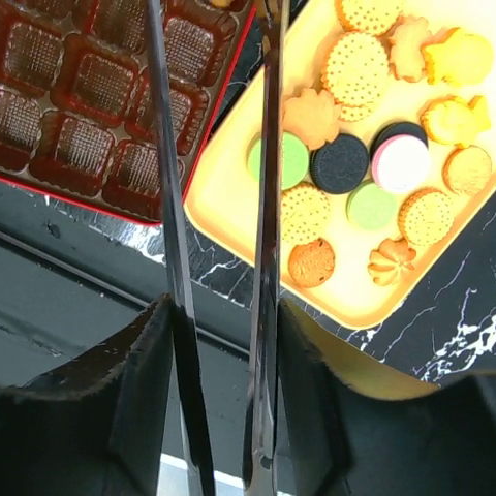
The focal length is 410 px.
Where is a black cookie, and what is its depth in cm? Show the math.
Position in the image: (340, 164)
Edge pixels: (315, 183), (366, 148)
Apparent size = sqrt((366 - 315)^2 + (183 - 148)^2) = 62 px
Physical size ≈ 4.6 cm
Depth = focal length * physical size / apparent size = 410 * 4.6 / 62 = 30.4 cm
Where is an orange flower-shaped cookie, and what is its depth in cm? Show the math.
Position in the image: (312, 113)
Edge pixels: (308, 148), (314, 90)
Apparent size = sqrt((314 - 308)^2 + (148 - 90)^2) = 58 px
Physical size ≈ 3.9 cm
Depth = focal length * physical size / apparent size = 410 * 3.9 / 58 = 27.6 cm
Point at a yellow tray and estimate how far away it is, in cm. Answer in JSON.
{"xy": [222, 196], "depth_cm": 30.7}
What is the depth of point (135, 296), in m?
0.335
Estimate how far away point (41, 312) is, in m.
0.310
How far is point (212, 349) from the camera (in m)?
0.353
